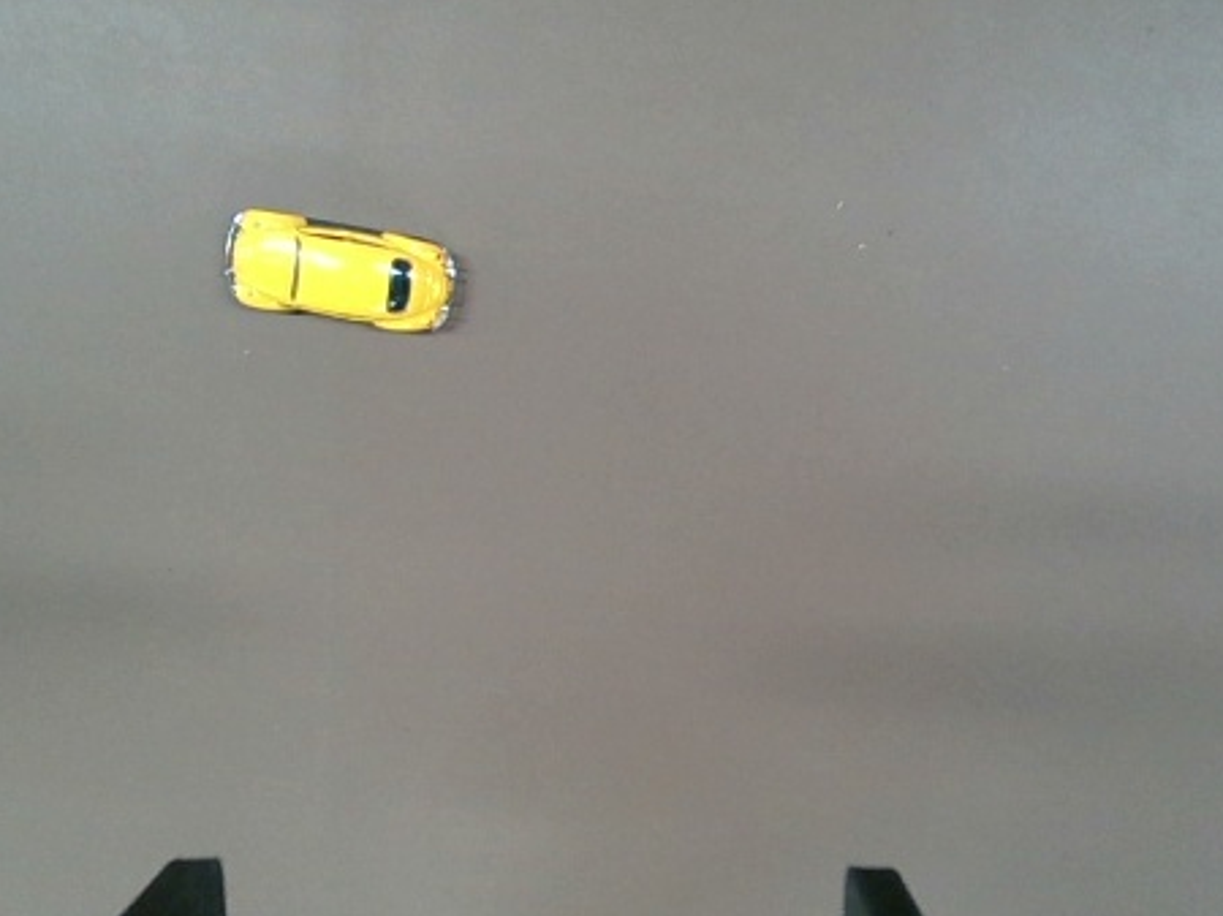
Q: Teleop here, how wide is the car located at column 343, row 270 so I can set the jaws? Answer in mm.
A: Approx. 41 mm.
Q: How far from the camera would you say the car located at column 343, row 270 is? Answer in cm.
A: Approx. 49.7 cm.
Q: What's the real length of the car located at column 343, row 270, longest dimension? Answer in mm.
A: Approx. 110 mm.
